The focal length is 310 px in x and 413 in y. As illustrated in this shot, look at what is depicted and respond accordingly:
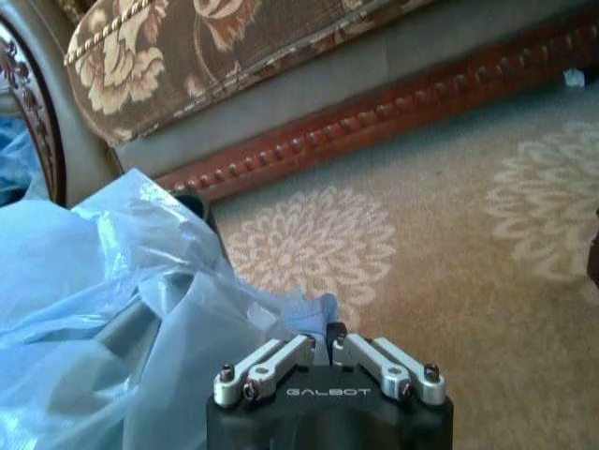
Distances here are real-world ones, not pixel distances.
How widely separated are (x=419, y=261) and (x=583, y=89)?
522mm

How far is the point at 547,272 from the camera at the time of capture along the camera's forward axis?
16.01 inches

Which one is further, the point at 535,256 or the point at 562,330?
the point at 535,256

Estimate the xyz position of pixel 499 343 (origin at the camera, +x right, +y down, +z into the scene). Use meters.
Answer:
(0.239, 0.103, 0.368)

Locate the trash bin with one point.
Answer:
(193, 202)

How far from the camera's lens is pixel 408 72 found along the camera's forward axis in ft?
2.052

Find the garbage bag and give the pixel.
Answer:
(122,290)

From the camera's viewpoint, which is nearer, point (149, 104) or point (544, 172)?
point (544, 172)

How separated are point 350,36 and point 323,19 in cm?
6.3

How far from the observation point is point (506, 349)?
360 millimetres

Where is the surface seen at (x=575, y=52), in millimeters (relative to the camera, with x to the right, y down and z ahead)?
(518, -254, 576)

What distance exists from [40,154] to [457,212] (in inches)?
38.11

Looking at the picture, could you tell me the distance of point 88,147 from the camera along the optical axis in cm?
74.2

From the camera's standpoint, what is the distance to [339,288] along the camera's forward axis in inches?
20.91

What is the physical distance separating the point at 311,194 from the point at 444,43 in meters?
0.383

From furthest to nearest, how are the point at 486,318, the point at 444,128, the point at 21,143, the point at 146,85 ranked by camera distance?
the point at 21,143 > the point at 444,128 > the point at 146,85 > the point at 486,318

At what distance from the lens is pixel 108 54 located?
58.9cm

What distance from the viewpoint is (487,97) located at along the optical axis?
62.0 cm

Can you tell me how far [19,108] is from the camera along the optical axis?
0.709 m
